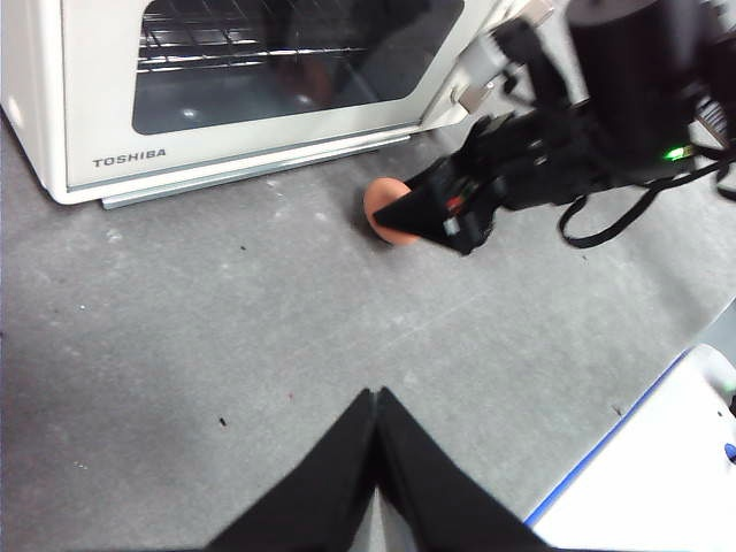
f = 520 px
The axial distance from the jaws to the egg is 302 millimeters.
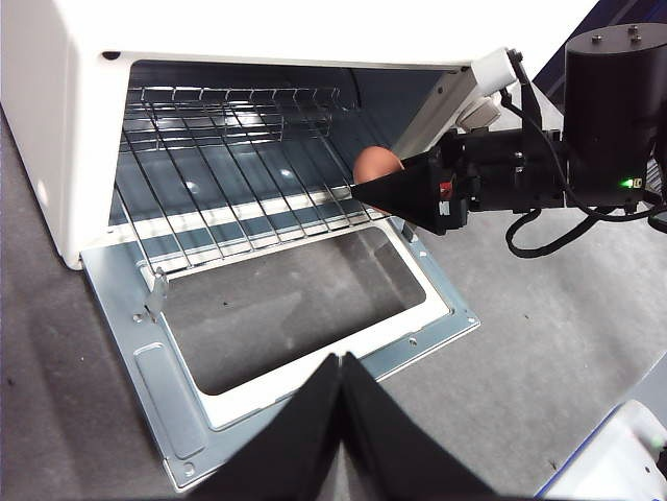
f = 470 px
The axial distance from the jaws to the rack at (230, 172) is 326 millimeters.
